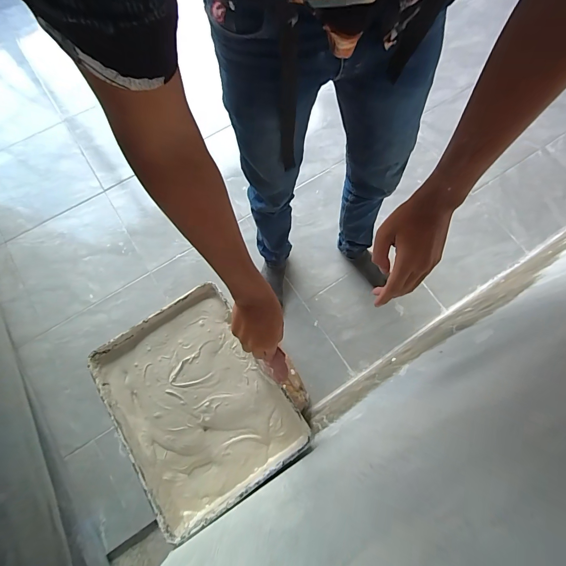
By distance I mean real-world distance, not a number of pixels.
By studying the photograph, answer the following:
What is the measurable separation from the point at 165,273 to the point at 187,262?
85 millimetres

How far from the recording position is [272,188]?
713 mm

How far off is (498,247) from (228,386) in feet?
3.69

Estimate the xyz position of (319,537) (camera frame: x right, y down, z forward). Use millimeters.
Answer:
(29, 203, 260)

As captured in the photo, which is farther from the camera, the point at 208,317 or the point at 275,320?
the point at 208,317

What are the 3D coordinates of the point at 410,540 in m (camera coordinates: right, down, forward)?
(0.074, 0.151, 0.191)

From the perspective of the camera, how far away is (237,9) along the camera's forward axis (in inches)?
15.68

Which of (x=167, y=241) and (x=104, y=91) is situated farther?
(x=167, y=241)

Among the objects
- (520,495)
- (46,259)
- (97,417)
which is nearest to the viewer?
(520,495)

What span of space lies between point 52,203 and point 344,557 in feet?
4.83

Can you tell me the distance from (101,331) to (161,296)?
236mm

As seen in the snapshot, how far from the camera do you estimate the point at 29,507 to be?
0.66 m

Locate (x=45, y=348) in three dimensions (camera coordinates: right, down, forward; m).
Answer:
(-0.782, 0.215, 1.075)

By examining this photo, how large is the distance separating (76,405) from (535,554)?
121.1cm

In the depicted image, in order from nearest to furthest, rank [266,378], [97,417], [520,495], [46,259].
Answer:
[520,495], [266,378], [97,417], [46,259]

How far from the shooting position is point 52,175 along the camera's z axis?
129.6 cm

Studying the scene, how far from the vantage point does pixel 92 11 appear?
190mm

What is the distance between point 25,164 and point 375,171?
1390 millimetres

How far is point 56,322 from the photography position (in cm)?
110.8

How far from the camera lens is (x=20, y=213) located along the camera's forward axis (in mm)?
1215

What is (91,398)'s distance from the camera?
3.428 feet

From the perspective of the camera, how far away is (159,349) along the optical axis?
0.62 m
